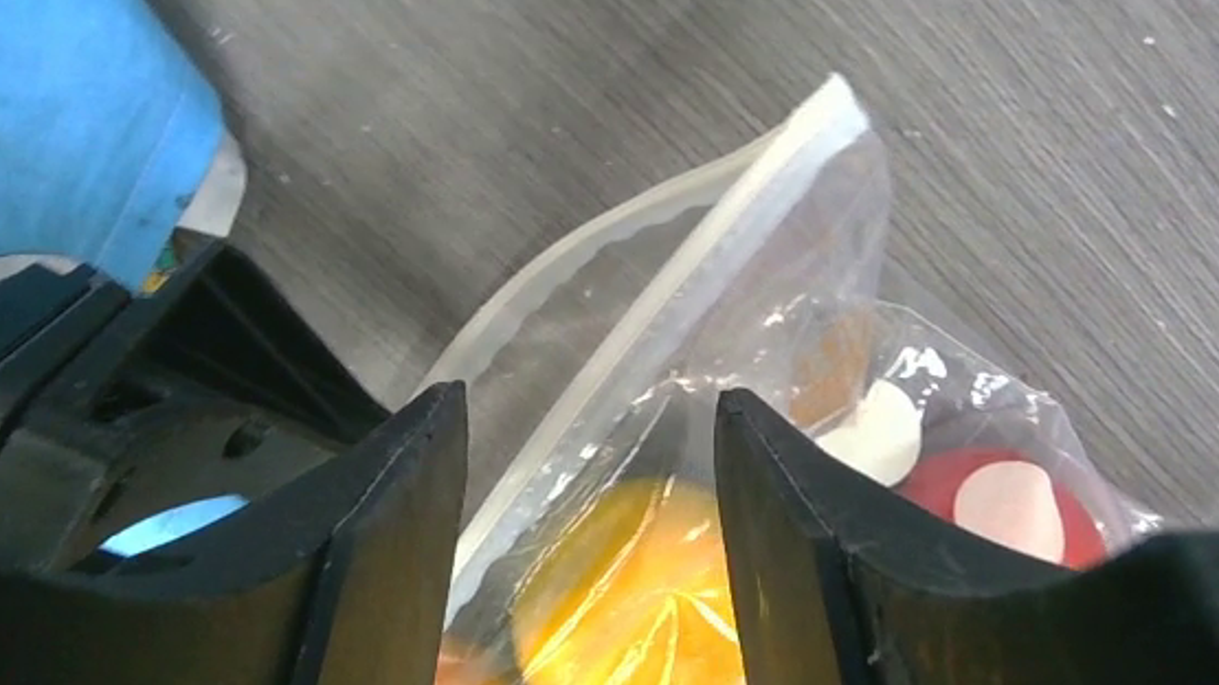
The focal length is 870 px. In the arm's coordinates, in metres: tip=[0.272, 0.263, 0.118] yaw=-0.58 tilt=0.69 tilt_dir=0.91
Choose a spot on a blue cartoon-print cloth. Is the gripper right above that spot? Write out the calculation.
Blue cartoon-print cloth: pixel (64, 119)
Spot straight below the gripper: (584, 376)
Error right in the image ≈ -0.119 m
Error up in the image ≈ 0.050 m
Image right, in the arm's axes = (cos(yaw), sin(yaw)) = (cos(-0.58), sin(-0.58)) = (0.836, -0.548)
Image up, in the arm's axes = (-sin(yaw), cos(yaw)) = (0.548, 0.836)
Move = error right × image right + error up × image up = -0.119 × (0.836, -0.548) + 0.050 × (0.548, 0.836) = (-0.072, 0.107) m
Target = tip + move = (0.272, 0.263) + (-0.072, 0.107) = (0.200, 0.370) m
Distance to move = √((-0.072)² + 0.107²) = 0.129 m
Lined up (within 0.02 m)? 0.129 ≥ 0.02, so no
